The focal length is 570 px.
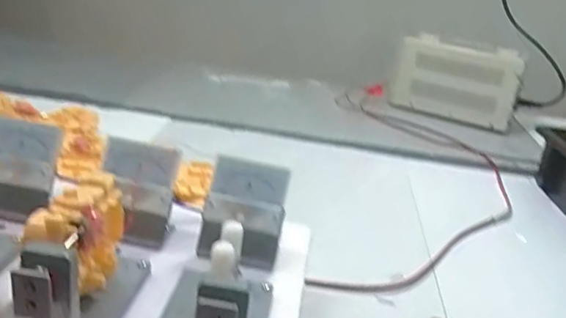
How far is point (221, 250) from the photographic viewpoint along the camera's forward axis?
1.189ft

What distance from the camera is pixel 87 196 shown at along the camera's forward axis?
1.181 feet

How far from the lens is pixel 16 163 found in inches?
18.01

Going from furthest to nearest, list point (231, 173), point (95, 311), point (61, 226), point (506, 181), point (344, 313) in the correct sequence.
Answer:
point (506, 181) > point (344, 313) > point (231, 173) > point (95, 311) > point (61, 226)

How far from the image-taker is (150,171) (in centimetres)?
44.7

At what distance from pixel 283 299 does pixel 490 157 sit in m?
0.658

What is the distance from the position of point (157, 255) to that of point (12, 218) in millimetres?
121

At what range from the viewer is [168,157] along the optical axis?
44.9cm

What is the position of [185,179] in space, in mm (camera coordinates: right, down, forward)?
(-116, 24, 675)

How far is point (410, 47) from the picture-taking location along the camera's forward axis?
3.622 ft

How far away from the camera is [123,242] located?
44.6 cm

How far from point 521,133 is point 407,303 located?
0.685 metres

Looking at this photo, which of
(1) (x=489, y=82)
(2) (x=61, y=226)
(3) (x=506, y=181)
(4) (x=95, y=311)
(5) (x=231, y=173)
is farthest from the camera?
(1) (x=489, y=82)

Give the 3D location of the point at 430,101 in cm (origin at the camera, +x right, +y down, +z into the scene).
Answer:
(29.5, -11.5, 112.7)

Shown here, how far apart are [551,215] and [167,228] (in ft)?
1.803

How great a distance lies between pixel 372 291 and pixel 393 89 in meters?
0.648

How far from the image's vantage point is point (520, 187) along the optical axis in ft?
2.778

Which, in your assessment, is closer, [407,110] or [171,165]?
[171,165]

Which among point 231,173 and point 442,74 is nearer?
point 231,173

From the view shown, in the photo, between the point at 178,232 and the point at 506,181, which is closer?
the point at 178,232

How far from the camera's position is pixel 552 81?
1.114 meters

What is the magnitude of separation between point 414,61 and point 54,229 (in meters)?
0.904

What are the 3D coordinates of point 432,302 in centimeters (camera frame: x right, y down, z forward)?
(14.6, 14.1, 55.2)
